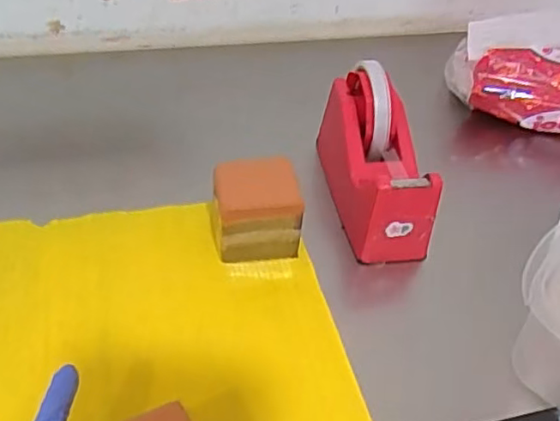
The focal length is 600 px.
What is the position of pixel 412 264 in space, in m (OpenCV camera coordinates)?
(0.111, 0.045, 0.509)

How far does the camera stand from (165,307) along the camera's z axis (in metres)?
0.43

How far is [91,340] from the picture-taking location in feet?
1.32

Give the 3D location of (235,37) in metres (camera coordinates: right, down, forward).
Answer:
(-0.053, -0.205, 0.708)

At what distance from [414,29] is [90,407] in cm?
59.1

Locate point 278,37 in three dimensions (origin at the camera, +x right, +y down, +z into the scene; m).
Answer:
(-0.002, -0.209, 0.724)

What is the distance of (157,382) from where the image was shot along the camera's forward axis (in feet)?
1.27

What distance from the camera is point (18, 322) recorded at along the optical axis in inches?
15.99

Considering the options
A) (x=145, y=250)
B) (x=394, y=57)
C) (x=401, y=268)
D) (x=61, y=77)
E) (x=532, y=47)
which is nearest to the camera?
(x=145, y=250)

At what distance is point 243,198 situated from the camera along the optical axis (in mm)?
441

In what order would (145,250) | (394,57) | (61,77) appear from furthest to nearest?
(394,57)
(61,77)
(145,250)

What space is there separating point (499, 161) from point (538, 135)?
0.06 metres

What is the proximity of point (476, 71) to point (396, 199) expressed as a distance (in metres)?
0.23

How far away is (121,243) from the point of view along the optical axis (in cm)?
46.1

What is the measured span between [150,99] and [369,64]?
32.8 cm

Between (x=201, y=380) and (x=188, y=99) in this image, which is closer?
(x=201, y=380)

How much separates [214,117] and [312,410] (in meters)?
0.47

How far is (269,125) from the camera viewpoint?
0.80 metres

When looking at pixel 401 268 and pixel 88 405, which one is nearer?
pixel 88 405

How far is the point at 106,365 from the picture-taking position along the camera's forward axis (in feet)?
1.28

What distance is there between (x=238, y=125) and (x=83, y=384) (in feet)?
1.54

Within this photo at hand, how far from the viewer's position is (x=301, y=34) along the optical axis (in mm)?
727
